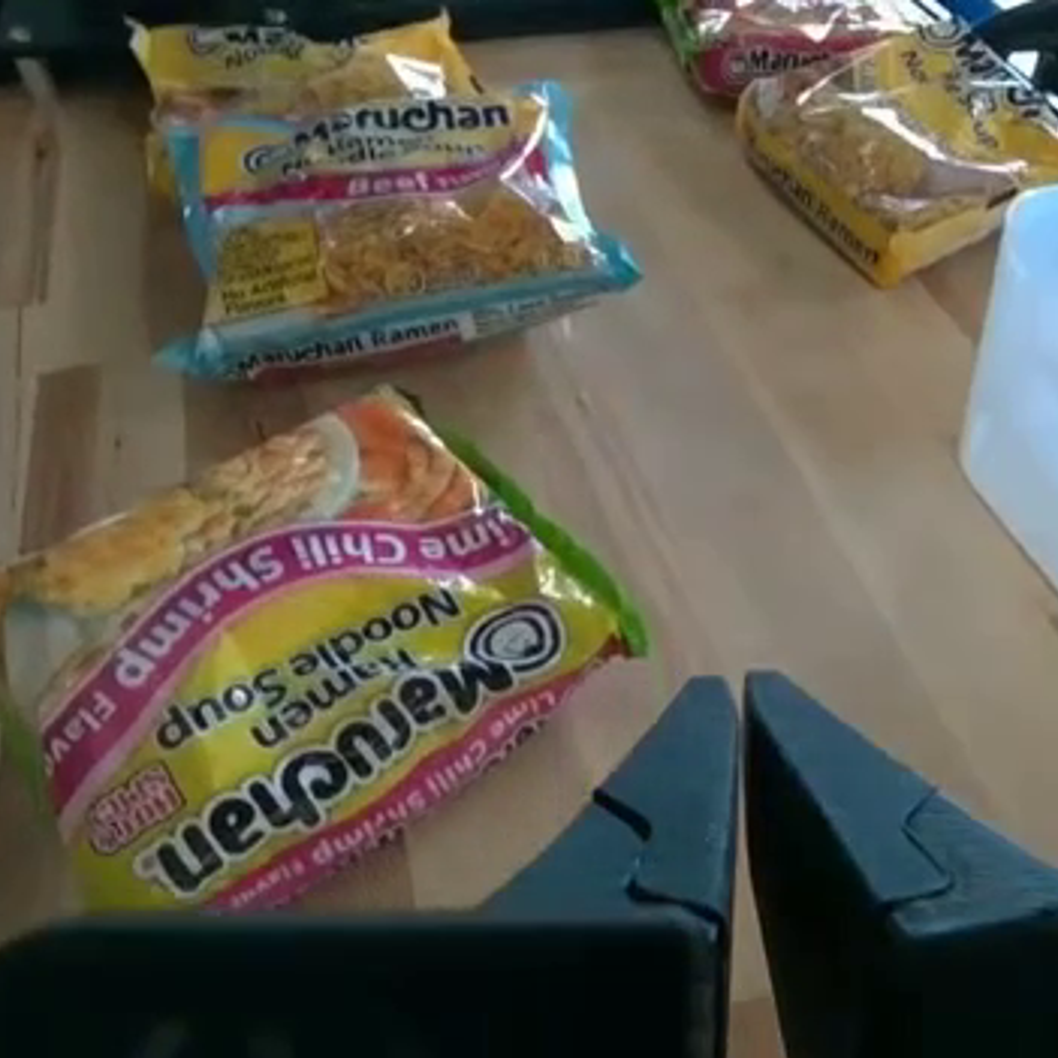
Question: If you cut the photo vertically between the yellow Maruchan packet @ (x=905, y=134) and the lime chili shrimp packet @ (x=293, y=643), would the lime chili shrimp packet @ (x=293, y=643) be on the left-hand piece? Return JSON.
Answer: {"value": "yes"}

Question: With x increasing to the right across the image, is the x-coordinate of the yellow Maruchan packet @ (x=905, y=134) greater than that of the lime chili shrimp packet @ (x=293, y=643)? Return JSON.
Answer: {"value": "yes"}

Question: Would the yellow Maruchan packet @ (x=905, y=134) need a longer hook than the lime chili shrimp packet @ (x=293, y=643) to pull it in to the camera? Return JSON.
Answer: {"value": "yes"}

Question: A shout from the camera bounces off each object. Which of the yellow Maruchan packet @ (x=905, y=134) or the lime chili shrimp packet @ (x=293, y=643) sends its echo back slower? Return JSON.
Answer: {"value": "the yellow Maruchan packet"}

